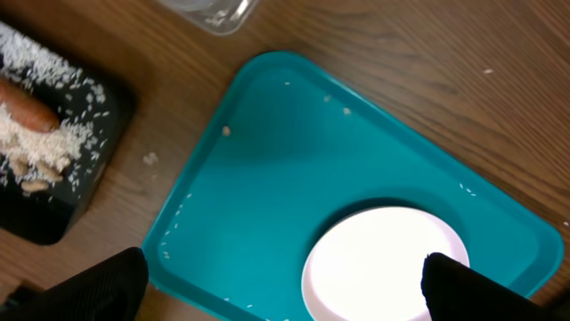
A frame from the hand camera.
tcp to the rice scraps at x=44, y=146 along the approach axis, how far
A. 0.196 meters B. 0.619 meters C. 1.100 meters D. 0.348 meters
A
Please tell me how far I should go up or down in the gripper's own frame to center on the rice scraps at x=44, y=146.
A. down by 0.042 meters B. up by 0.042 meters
A
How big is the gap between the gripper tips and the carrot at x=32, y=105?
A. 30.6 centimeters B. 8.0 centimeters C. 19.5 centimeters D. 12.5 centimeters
A
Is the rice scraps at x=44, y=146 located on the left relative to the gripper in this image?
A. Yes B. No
A
